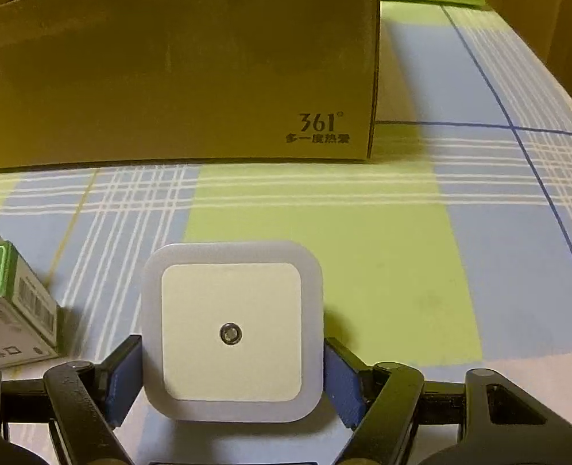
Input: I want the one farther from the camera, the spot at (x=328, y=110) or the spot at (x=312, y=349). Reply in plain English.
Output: I'd go with the spot at (x=328, y=110).
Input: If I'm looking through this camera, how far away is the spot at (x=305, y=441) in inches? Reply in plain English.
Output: Looks like 6.2 inches.
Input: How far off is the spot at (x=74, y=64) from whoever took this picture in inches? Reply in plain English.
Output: It's about 8.1 inches away.
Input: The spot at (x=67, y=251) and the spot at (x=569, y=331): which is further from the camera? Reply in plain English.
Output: The spot at (x=67, y=251).
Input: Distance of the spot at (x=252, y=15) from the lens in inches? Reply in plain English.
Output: Roughly 7.3 inches.
